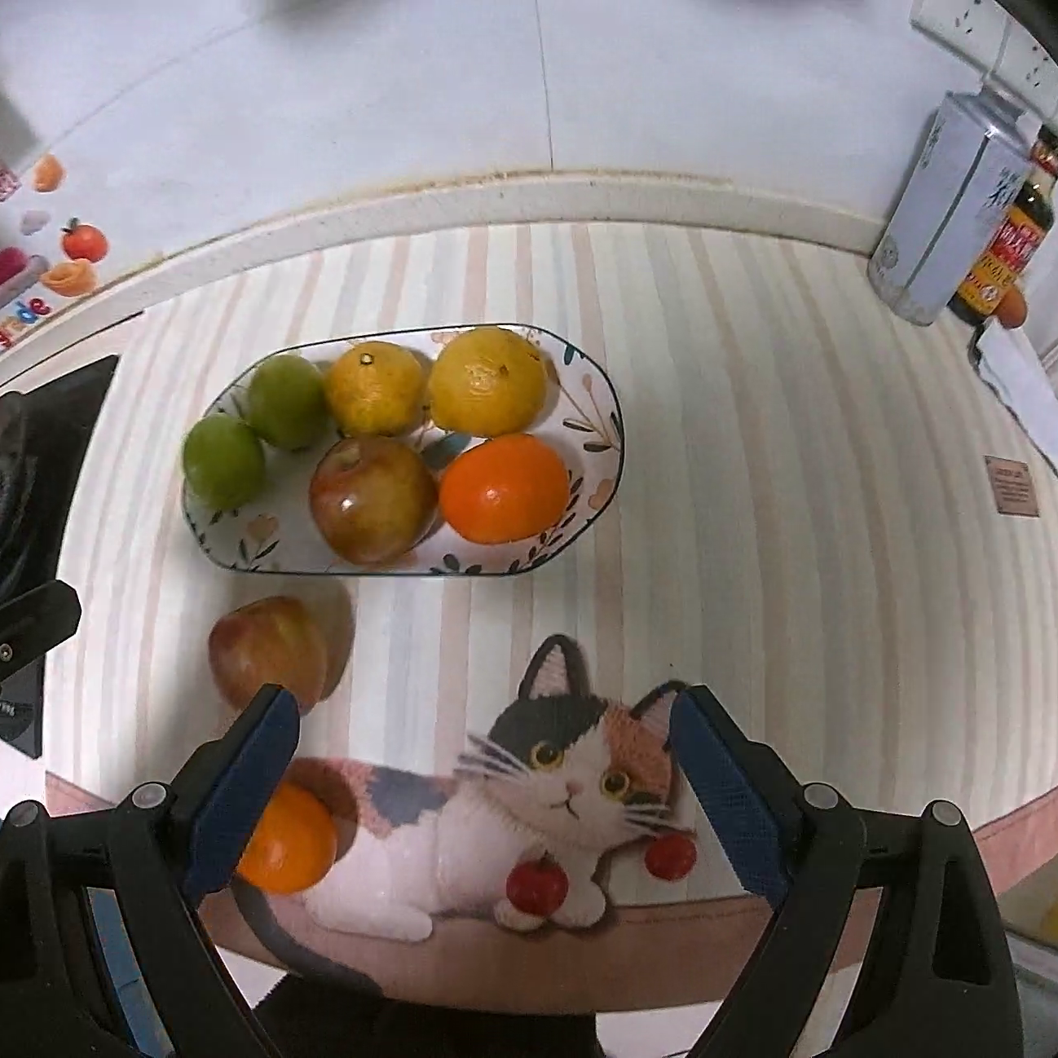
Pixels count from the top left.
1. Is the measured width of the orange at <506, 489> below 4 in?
yep
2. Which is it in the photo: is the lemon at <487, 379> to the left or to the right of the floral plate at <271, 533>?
right
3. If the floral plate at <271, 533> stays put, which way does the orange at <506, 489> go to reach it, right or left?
left
